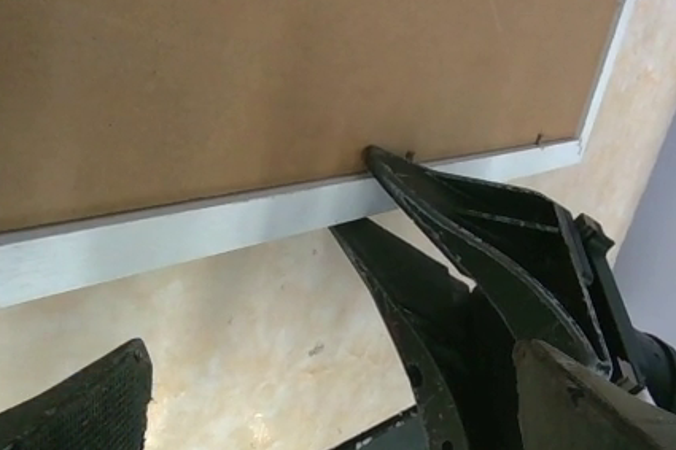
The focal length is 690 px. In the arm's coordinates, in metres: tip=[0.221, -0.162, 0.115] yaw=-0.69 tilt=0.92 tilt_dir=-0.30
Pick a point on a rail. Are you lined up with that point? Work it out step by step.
Rail: at (126, 240)
Going straight down, the gripper lands at: (118, 241)
Gap right in the image ≈ 0.002 m
Gap up in the image ≈ -0.001 m
Image right, in the arm's axes = (cos(yaw), sin(yaw)) = (cos(-0.69), sin(-0.69)) = (0.771, -0.637)
Image up, in the arm's axes = (-sin(yaw), cos(yaw)) = (0.637, 0.771)
Move = gap right × image right + gap up × image up = 0.002 × (0.771, -0.637) + (-0.001) × (0.637, 0.771) = (0.001, -0.002) m
Goal = tip + move = (0.221, -0.162) + (0.001, -0.002) = (0.222, -0.164) m
Distance to move = √(0.001² + (-0.002)²) = 0.002 m
Lined up (within 0.02 m)? 0.002 < 0.02, so yes
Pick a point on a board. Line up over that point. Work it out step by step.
Board: at (205, 31)
Going straight down, the gripper lands at: (118, 241)
Gap right in the image ≈ 0.040 m
Gap up in the image ≈ 0.049 m
Image right, in the arm's axes = (cos(yaw), sin(yaw)) = (cos(-0.69), sin(-0.69)) = (0.771, -0.637)
Image up, in the arm's axes = (-sin(yaw), cos(yaw)) = (0.637, 0.771)
Move = gap right × image right + gap up × image up = 0.040 × (0.771, -0.637) + 0.049 × (0.637, 0.771) = (0.062, 0.012) m
Goal = tip + move = (0.221, -0.162) + (0.062, 0.012) = (0.283, -0.150) m
Distance to move = √(0.062² + 0.012²) = 0.063 m
Already lined up (within 0.02 m)? 0.063 ≥ 0.02, so no
